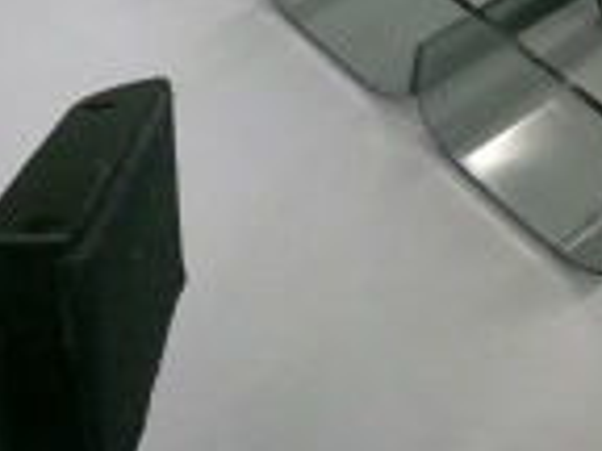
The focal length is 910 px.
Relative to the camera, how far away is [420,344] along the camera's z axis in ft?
0.588

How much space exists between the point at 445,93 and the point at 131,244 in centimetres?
11.5

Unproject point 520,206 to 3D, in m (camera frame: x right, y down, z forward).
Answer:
(0.047, -0.004, 0.190)

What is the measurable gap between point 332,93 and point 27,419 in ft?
0.483

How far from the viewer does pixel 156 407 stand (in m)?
0.172

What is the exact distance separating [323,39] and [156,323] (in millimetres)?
134

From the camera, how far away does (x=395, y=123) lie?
0.210 metres

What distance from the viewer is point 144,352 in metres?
0.095

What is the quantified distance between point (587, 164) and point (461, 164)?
0.041 m

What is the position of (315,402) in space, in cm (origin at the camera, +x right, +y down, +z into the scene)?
(0.3, 3.3, 17.3)

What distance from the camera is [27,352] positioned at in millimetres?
78

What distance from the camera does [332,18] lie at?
210 millimetres

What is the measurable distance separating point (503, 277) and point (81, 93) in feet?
0.351

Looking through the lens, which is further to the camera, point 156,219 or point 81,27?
point 81,27

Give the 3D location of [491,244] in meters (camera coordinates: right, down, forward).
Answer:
(0.041, 0.004, 0.192)

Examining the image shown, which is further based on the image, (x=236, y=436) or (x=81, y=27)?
(x=81, y=27)

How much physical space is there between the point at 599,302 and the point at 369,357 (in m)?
0.049

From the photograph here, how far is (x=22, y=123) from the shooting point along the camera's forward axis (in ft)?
0.693

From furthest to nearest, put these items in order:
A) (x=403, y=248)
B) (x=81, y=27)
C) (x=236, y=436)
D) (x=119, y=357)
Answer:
(x=81, y=27), (x=403, y=248), (x=236, y=436), (x=119, y=357)

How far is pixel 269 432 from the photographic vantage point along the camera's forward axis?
0.556 ft

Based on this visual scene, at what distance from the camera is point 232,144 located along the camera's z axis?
0.681ft

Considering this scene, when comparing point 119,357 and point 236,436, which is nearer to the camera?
point 119,357

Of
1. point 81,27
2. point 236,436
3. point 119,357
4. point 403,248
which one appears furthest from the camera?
point 81,27
